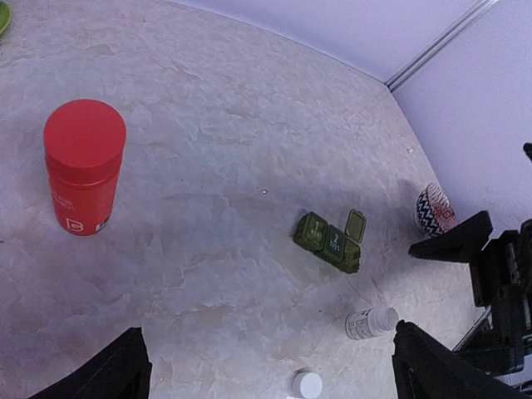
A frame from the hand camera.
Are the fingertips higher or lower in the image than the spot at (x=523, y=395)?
higher
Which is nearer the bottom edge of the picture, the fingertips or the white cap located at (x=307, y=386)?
the white cap located at (x=307, y=386)
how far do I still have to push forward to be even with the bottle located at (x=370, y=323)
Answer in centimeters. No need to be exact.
13 centimeters
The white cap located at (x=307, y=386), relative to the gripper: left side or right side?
right
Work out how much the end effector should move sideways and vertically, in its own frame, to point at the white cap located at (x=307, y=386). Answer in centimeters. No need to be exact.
right by 4 centimeters and down by 18 centimeters
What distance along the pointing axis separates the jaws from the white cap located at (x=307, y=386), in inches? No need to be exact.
3 inches
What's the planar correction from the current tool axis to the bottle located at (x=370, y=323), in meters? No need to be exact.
right by 0.11 meters and down by 0.16 meters
